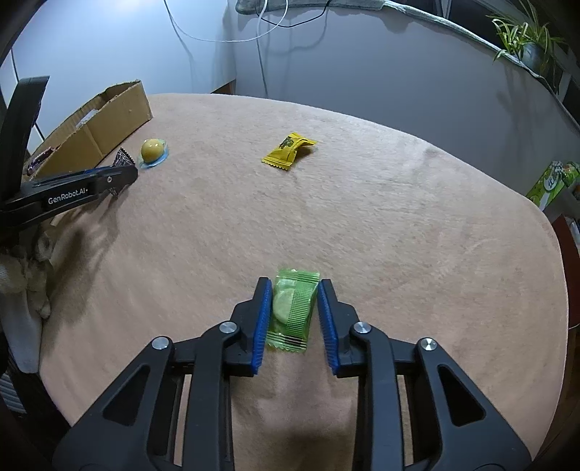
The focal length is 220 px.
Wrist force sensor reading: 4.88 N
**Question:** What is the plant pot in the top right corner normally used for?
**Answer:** Holding a growing plant

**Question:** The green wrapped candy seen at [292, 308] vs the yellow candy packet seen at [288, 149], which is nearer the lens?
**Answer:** The green wrapped candy

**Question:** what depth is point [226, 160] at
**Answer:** 7.3 inches

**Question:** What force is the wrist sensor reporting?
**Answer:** The wrist sensor is reporting a force of 4.88 N.

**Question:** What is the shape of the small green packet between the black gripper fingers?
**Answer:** Rectangular

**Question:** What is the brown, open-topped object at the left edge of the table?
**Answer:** A cardboard box

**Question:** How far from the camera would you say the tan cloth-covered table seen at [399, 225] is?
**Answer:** 5.9 inches

